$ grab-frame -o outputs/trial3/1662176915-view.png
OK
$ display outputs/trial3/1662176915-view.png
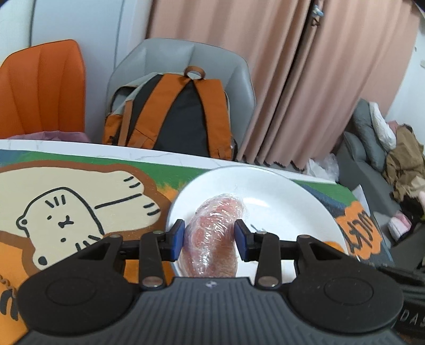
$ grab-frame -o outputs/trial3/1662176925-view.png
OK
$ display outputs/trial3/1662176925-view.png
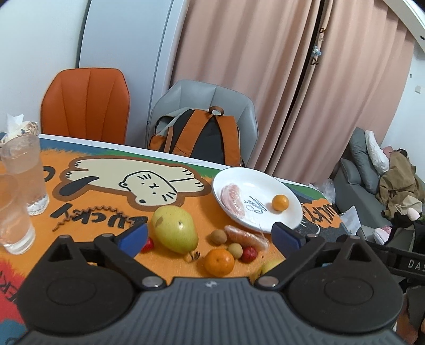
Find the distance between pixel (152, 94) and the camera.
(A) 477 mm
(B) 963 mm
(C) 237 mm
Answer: (B)
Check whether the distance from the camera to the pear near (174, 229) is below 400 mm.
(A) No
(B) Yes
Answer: (B)
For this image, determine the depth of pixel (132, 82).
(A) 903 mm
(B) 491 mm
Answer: (A)
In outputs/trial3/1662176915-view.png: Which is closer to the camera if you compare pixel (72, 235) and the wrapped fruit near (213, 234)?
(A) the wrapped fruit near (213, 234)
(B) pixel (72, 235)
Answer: (A)
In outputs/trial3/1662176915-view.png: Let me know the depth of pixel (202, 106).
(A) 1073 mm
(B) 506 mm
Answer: (B)
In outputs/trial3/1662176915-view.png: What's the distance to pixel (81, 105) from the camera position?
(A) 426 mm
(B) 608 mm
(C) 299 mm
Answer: (B)
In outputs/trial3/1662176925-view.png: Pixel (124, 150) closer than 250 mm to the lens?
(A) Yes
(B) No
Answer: (B)
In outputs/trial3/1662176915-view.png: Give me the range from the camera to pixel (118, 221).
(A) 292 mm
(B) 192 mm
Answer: (B)
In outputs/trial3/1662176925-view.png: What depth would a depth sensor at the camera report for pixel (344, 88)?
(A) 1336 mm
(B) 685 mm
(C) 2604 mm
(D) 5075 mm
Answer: (A)
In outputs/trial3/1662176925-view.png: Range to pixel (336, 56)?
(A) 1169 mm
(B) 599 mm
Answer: (A)
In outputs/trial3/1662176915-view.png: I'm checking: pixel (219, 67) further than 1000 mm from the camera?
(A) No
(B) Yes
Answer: (A)
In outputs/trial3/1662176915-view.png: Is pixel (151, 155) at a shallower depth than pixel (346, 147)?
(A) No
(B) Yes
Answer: (B)
